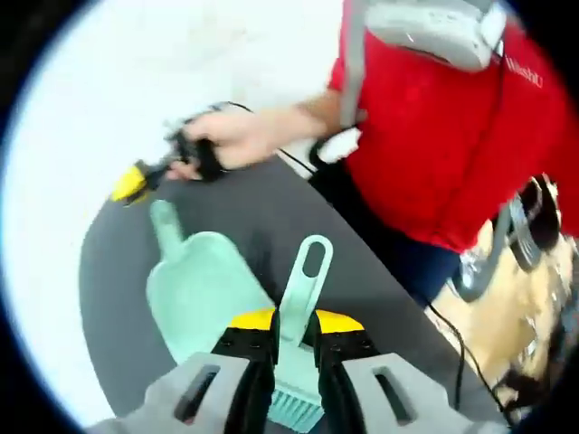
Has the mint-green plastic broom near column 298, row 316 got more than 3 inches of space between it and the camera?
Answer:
yep
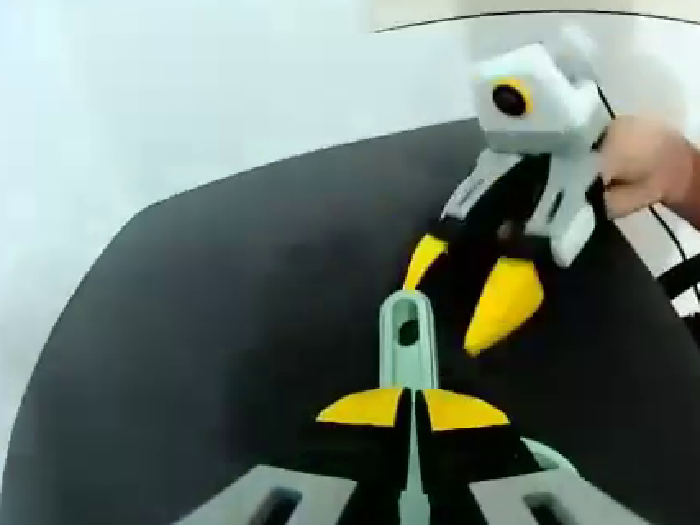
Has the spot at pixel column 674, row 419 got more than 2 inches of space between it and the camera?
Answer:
yep
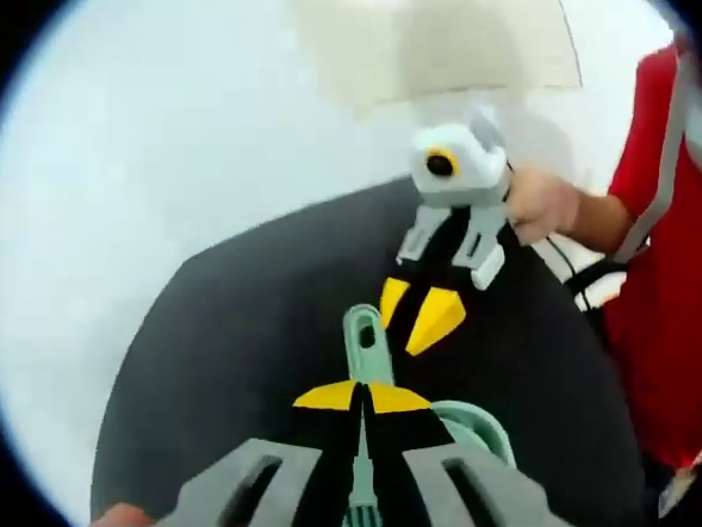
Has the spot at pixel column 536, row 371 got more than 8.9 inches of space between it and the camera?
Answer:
nope
